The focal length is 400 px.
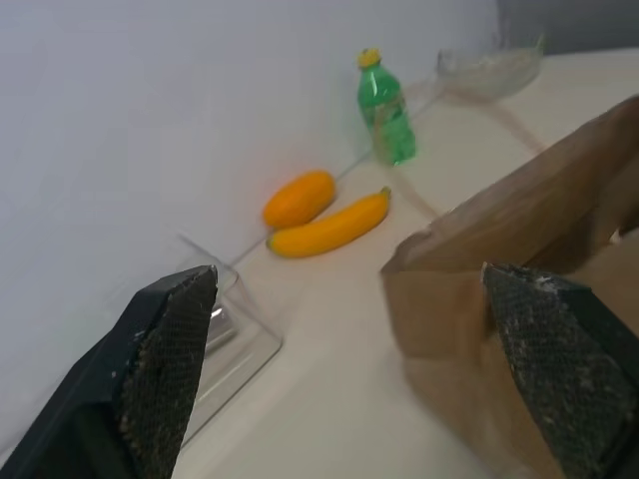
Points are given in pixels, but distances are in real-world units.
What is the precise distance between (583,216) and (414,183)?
28.7cm

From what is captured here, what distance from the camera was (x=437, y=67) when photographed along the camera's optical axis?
0.680 metres

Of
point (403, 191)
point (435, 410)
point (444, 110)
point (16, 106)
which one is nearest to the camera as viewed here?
point (435, 410)

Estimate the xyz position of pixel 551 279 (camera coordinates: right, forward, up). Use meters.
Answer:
(0.047, 0.080, -0.008)

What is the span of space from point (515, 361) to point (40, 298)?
498mm

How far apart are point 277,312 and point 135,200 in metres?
0.215

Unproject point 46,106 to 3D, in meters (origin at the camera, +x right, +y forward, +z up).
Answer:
(-0.279, 0.398, 0.138)

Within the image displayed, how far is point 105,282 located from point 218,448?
25.0cm

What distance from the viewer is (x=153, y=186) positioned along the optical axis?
1.550ft

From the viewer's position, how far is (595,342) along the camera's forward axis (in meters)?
0.064

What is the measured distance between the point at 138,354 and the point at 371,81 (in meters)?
0.538

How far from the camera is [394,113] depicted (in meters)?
0.549

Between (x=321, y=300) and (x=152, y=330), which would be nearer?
(x=152, y=330)

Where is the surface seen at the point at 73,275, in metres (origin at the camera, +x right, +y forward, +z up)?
(-0.281, 0.448, -0.040)

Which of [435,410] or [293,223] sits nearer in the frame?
[435,410]

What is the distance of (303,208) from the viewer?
543 millimetres

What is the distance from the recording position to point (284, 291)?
18.29 inches

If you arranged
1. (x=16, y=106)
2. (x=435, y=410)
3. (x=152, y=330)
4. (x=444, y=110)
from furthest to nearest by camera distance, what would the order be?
(x=444, y=110) → (x=16, y=106) → (x=435, y=410) → (x=152, y=330)

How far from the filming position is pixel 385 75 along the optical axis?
537 mm

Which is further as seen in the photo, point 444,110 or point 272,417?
point 444,110

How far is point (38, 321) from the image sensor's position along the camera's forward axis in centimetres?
44.0

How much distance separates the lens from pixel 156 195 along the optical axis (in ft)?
1.562

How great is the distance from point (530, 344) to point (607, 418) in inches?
0.85
